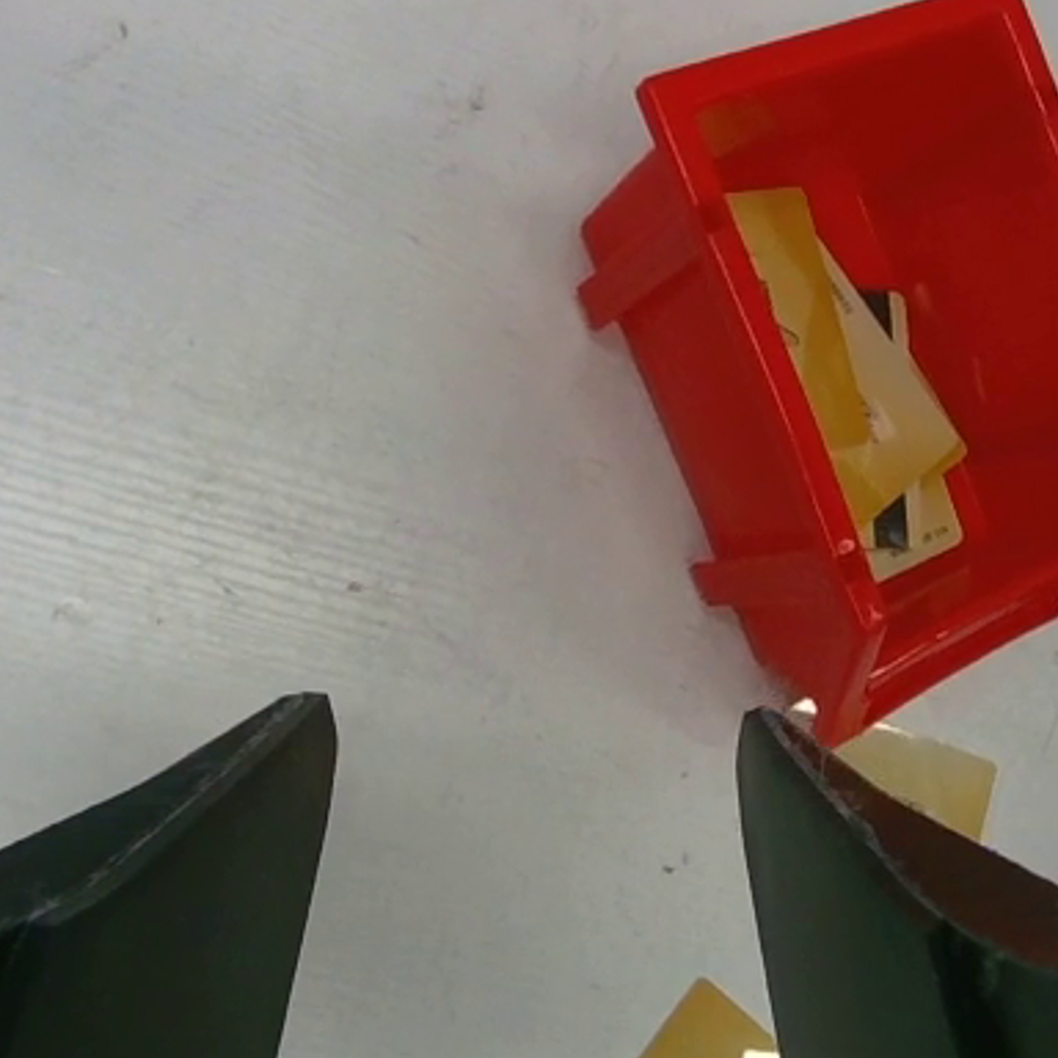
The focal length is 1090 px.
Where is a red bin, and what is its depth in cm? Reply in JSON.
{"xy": [918, 125], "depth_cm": 31.3}
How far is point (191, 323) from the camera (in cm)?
28.5
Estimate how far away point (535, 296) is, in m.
0.32
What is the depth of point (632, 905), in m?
0.32
